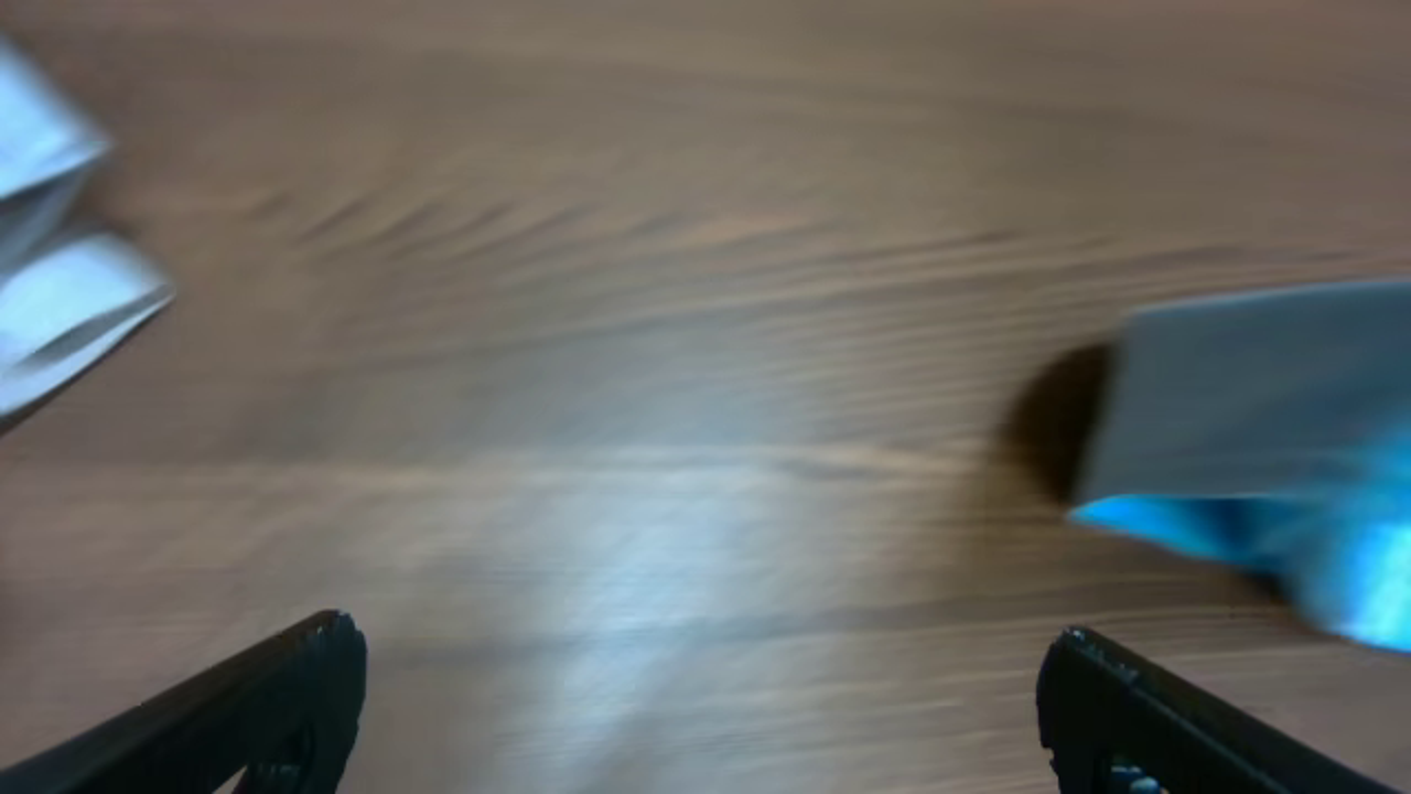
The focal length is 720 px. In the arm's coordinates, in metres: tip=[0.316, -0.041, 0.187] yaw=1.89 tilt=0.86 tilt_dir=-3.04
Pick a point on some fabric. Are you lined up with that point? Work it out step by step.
Fabric: at (1202, 484)
Going straight down, the gripper lands at: (580, 668)
Offset right in the picture ≈ 0.247 m
Offset up in the picture ≈ 0.074 m
Picture right, in the arm's axes = (cos(yaw), sin(yaw)) = (cos(1.89), sin(1.89)) = (-0.314, 0.949)
Picture up, in the arm's axes = (-sin(yaw), cos(yaw)) = (-0.949, -0.314)
Move = offset right × picture right + offset up × picture up = 0.247 × (-0.314, 0.949) + 0.074 × (-0.949, -0.314) = (-0.148, 0.211) m
Target = tip + move = (0.316, -0.041) + (-0.148, 0.211) = (0.168, 0.170) m
Distance to move = √((-0.148)² + 0.211²) = 0.258 m
Lined up (within 0.02 m)? 0.258 ≥ 0.02, so no
